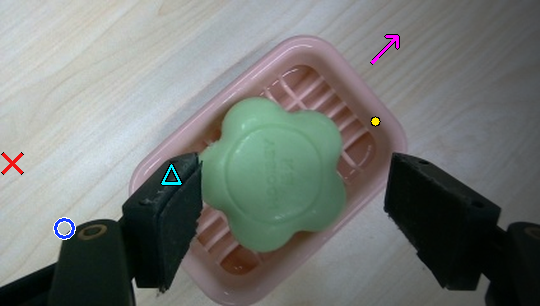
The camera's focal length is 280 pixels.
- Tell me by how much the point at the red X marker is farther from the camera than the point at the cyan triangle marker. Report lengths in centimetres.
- About 7 centimeters.
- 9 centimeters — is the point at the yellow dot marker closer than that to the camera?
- No.
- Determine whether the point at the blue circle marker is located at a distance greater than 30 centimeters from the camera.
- No.
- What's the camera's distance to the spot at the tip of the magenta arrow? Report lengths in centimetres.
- About 17 centimeters.
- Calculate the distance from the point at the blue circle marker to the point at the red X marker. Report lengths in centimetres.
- About 5 centimeters.
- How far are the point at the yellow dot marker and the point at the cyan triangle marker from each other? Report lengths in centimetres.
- About 10 centimeters.
